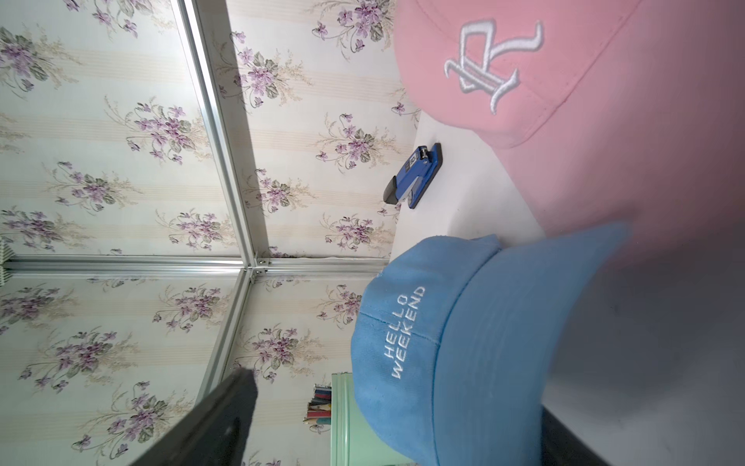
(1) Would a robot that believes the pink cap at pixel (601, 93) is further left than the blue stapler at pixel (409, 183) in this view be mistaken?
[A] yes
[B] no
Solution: A
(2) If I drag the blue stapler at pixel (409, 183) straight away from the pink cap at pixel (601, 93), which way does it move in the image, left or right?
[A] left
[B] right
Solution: A
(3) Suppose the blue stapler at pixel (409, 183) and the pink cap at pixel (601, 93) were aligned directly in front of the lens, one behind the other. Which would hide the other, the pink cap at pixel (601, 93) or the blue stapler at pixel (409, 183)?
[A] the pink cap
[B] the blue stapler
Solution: A
